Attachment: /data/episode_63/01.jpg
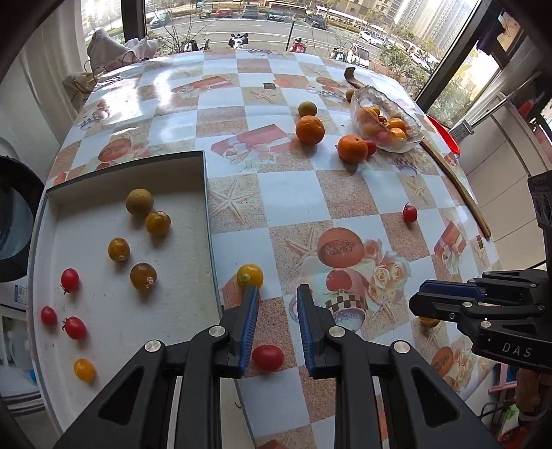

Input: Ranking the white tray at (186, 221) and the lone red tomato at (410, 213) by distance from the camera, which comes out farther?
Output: The lone red tomato is more distant.
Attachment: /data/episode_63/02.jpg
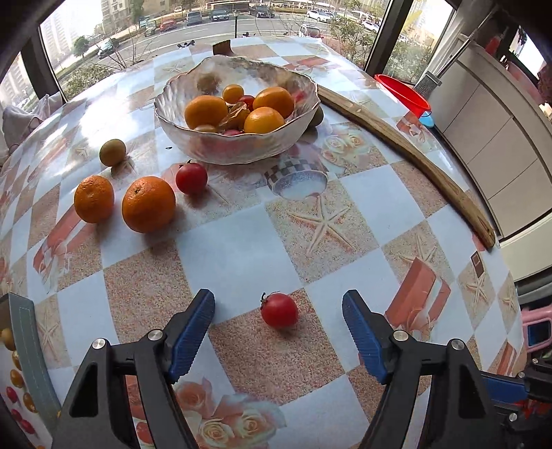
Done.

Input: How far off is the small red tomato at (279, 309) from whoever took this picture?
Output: 10.8cm or so.
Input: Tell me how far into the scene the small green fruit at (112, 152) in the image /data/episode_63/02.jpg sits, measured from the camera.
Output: 13.6cm or so.
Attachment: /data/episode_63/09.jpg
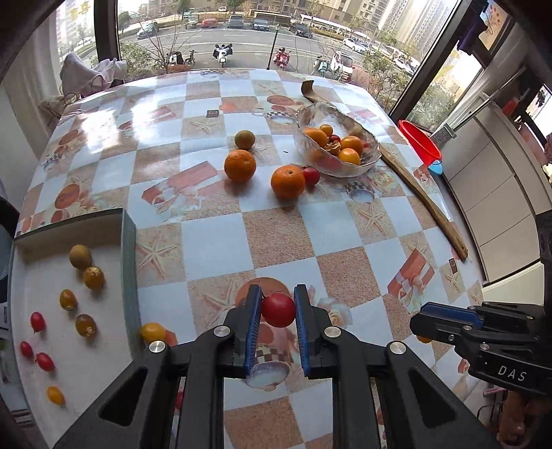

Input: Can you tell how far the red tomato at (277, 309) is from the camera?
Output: Around 11.3cm.
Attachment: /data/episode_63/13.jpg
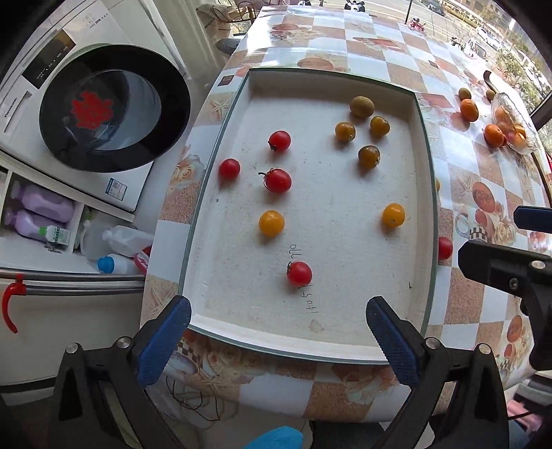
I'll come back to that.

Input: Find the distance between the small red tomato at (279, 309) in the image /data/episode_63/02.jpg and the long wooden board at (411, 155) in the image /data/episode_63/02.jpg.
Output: Somewhere around 19.7cm.
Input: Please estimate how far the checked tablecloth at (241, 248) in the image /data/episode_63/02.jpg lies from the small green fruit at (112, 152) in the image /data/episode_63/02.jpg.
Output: Roughly 15.0cm in a straight line.
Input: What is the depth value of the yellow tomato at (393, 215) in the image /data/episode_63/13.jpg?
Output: It's roughly 16.9cm from the lens.
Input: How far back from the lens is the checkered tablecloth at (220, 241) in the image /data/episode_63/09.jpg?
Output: The camera is 20.7cm from the checkered tablecloth at (220, 241) in the image /data/episode_63/09.jpg.
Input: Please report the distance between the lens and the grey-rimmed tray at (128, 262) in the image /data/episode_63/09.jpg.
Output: Approximately 15.7cm.
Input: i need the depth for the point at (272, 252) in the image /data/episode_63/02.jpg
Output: 13.6cm or so.
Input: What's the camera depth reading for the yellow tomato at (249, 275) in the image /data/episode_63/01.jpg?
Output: It's about 16.0cm away.
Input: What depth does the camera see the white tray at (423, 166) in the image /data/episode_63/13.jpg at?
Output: It's roughly 17.4cm from the lens.
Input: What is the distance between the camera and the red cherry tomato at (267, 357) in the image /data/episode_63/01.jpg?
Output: Close to 14.0cm.
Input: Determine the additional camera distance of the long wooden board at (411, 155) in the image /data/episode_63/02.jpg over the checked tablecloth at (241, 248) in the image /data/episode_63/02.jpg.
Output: The long wooden board at (411, 155) in the image /data/episode_63/02.jpg is farther by 4.4cm.
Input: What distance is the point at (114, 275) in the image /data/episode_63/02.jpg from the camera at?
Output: 11.7cm from the camera.
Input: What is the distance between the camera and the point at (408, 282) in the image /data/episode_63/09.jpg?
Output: Looks like 23.4cm.
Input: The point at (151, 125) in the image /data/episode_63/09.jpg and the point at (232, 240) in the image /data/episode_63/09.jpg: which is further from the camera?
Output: That would be the point at (151, 125) in the image /data/episode_63/09.jpg.
